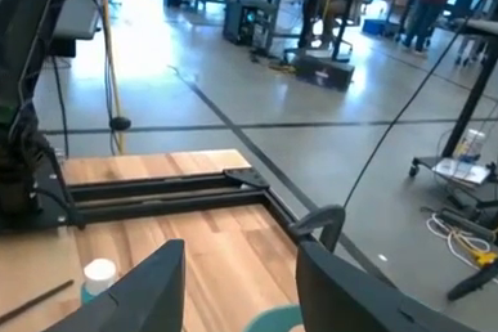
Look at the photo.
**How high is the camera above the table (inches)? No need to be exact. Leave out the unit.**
14

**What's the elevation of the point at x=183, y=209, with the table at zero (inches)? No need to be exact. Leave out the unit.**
0

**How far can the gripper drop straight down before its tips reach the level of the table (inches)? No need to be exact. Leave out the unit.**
12

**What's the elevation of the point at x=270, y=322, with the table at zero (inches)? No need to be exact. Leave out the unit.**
4

